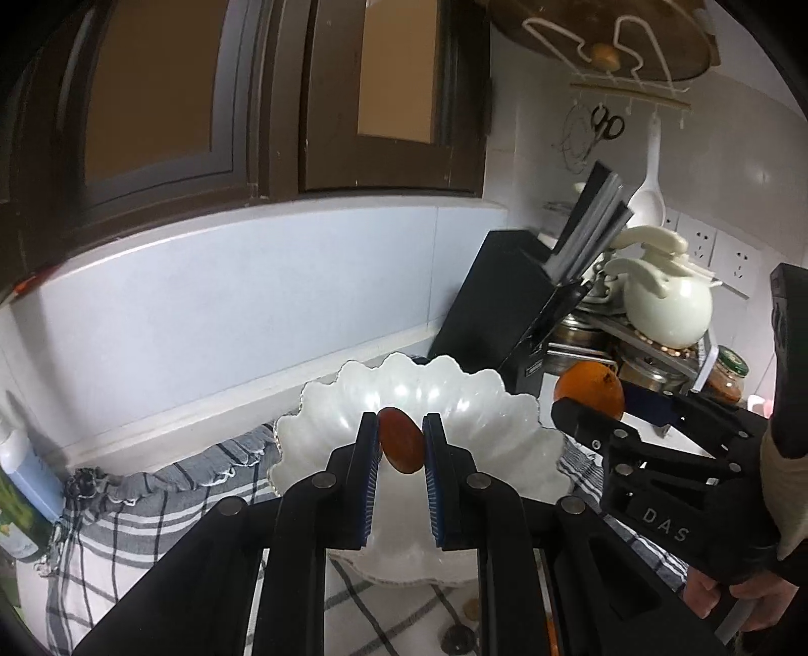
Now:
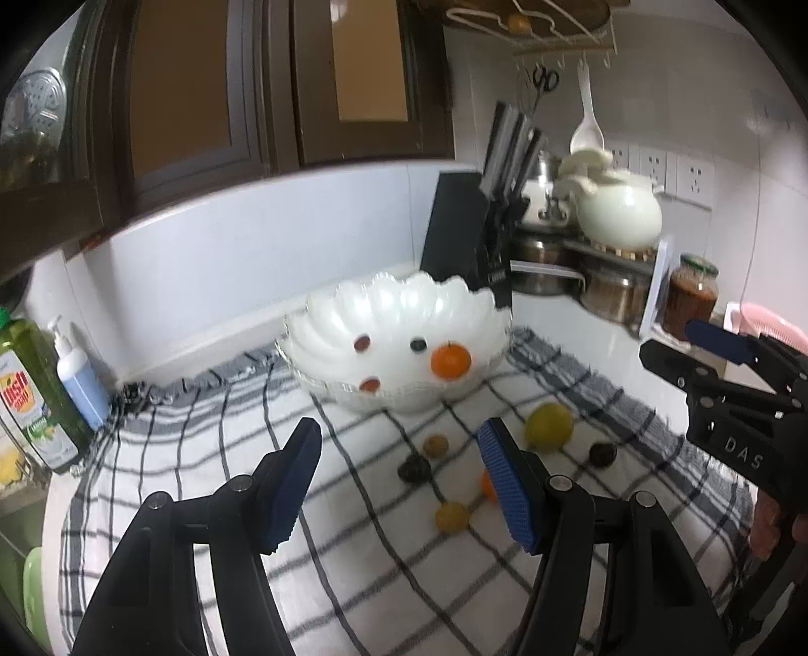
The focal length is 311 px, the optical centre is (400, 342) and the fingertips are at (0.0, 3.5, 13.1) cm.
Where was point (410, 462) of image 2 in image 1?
[456, 634]
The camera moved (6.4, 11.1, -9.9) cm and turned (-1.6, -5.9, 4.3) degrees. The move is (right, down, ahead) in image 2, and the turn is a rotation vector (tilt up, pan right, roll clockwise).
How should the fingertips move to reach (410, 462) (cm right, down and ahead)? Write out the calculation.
Same point in image 1: (456, 634)
Lens distortion: too large to triangulate
Depth ≈ 24.9 cm
Right of the camera ≈ 0.9 cm
Down from the camera ≈ 10.2 cm
From the fingertips = (right, down, depth) - fingertips = (0.9, 10.2, 24.9) - (0.0, 3.5, 13.1) = (0.9, 6.7, 11.8) cm
Would the fingertips close on that exact spot? no
